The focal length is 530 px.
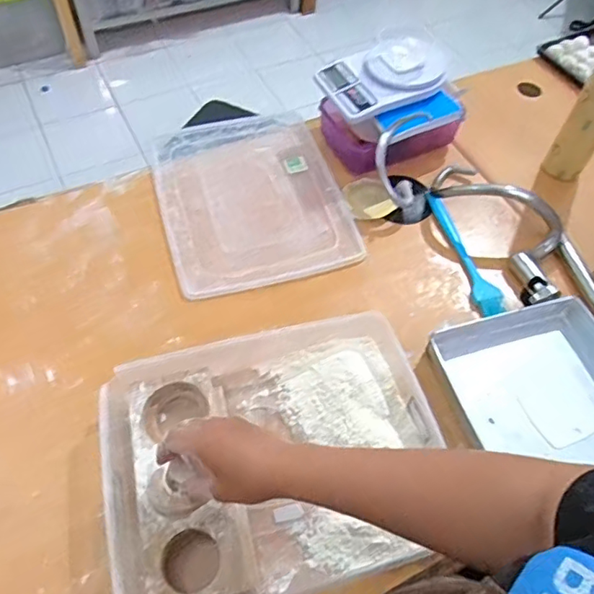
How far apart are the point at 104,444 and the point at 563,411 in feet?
1.78

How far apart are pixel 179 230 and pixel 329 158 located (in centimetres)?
27.7

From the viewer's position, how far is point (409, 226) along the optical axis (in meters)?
0.80

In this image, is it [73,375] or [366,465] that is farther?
[73,375]

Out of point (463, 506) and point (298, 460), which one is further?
point (298, 460)

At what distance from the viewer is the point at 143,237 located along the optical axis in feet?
2.57

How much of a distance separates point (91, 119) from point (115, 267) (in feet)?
4.57

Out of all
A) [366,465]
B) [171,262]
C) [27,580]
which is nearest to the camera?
[366,465]

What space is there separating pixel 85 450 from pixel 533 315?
58.9cm

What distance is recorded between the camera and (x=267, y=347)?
688mm

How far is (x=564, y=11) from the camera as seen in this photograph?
2320mm

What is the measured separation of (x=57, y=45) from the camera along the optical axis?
2.00m

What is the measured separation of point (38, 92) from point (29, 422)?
172.3 cm

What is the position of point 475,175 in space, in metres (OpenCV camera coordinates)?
(0.294, -0.200, 0.875)

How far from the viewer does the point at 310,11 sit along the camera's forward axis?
2.25 m

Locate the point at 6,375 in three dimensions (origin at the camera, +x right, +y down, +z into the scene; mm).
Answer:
(-360, 98, 660)

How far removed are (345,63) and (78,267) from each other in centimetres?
50.8

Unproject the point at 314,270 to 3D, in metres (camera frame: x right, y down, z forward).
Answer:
(0.025, -0.037, 0.757)

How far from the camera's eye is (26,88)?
1962mm

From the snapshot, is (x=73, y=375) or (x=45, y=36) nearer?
(x=73, y=375)

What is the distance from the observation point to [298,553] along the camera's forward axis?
56.2cm

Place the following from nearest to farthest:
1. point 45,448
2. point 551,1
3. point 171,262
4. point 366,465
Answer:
point 366,465 → point 45,448 → point 171,262 → point 551,1

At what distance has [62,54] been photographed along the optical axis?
79.33 inches
